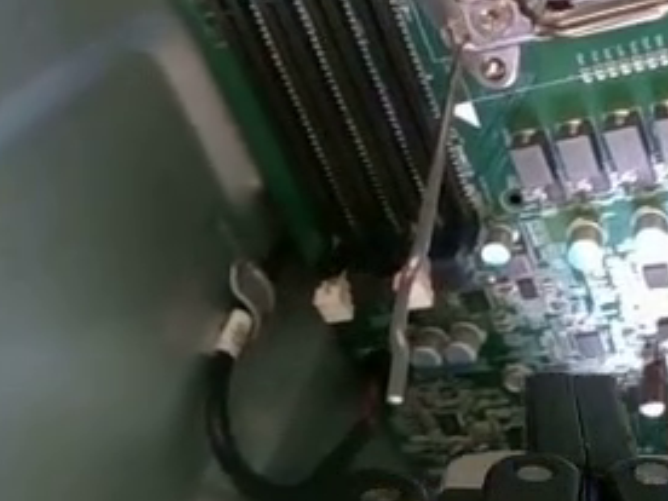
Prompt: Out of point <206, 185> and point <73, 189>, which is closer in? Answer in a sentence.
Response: Comparing point <206, 185> and point <73, 189>, the smaller distance from the camera belongs to point <73, 189>.

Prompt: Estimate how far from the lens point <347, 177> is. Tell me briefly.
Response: From the viewpoint of this photo, point <347, 177> is 22.3cm away.

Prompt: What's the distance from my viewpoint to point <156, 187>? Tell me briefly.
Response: The camera's distance to point <156, 187> comes out to 20.7cm.

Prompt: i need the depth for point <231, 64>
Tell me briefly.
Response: The distance from the camera to point <231, 64> is 21.6cm.

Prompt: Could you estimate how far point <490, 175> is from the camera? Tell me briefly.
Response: Point <490, 175> is at a depth of 21.2cm.

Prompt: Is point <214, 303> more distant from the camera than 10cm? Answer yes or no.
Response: yes

